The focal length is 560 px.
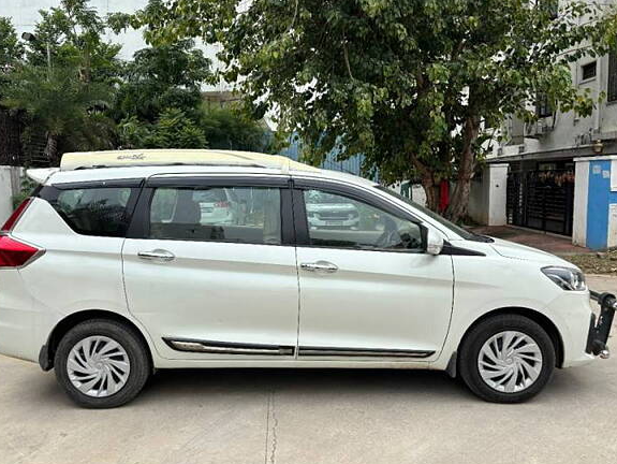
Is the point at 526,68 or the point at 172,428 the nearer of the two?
the point at 172,428

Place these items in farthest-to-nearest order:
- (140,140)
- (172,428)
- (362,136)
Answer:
(140,140)
(362,136)
(172,428)

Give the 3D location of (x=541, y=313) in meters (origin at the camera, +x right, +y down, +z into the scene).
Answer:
(1.73, 0.60, 4.18)

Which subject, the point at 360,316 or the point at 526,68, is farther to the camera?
the point at 526,68

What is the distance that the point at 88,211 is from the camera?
4223 mm

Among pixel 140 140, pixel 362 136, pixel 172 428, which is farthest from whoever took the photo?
pixel 140 140

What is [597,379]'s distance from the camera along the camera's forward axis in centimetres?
478

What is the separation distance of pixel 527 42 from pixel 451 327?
25.0 feet

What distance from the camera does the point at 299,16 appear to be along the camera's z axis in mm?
8813

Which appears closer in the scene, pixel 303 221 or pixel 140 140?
pixel 303 221

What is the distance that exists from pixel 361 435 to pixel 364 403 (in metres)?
0.53

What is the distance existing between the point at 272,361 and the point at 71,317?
5.05ft

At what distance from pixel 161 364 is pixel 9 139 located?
13.6 metres

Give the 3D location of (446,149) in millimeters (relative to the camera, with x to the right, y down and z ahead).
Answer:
(2845, -1687, 11534)

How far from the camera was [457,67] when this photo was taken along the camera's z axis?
30.4 feet

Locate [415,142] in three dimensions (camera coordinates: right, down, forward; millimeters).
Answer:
(2005, -1675, 10477)

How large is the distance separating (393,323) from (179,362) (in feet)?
5.37

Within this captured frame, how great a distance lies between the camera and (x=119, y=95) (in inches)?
783

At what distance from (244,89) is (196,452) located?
820 centimetres

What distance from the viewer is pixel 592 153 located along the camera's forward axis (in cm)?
1443

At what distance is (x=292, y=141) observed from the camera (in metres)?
10.6

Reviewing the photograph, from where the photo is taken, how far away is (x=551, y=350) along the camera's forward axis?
4188 millimetres

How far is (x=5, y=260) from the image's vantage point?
409 centimetres
